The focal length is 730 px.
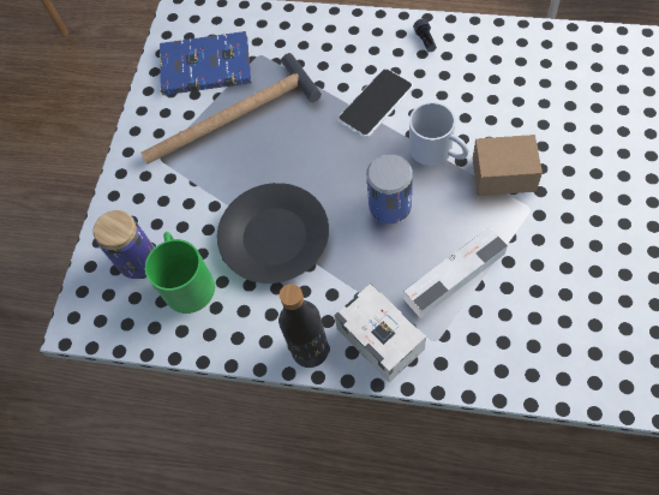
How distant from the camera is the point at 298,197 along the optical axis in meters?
1.267

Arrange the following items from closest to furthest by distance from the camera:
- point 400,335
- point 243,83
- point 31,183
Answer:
point 400,335 < point 243,83 < point 31,183

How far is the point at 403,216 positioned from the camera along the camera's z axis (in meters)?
1.235

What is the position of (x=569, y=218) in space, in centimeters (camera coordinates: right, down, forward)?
(40.6, -5.0, 122.1)

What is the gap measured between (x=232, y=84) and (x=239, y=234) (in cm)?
32.7

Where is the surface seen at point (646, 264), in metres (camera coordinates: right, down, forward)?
(0.516, 0.028, 1.172)

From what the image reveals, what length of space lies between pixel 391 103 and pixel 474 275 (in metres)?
0.372

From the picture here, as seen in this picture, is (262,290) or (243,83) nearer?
(262,290)

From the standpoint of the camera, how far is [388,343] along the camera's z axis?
1.087 meters

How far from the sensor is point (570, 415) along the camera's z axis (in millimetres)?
1079

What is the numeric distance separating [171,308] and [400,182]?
43.0 centimetres

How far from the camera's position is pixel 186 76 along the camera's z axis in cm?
140.6

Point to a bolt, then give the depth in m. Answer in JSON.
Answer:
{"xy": [425, 34], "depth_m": 1.391}

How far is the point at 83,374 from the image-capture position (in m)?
2.087

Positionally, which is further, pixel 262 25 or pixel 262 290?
pixel 262 25

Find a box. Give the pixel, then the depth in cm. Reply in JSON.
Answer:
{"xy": [379, 332], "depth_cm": 109.6}

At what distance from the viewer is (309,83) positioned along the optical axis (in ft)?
4.459

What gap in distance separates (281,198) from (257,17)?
17.11 inches

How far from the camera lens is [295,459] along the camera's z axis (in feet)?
6.330
